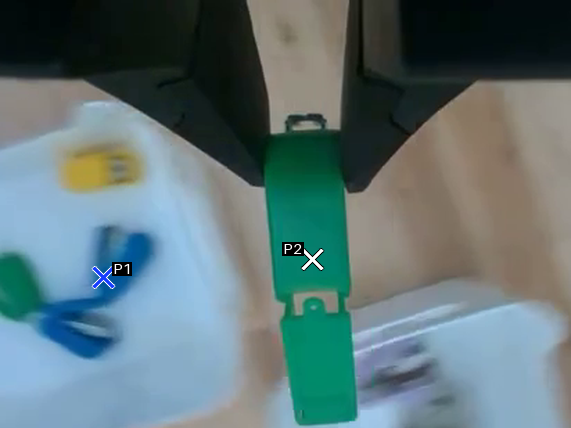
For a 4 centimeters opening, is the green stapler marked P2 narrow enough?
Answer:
yes
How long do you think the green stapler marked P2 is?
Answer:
6.7 centimeters
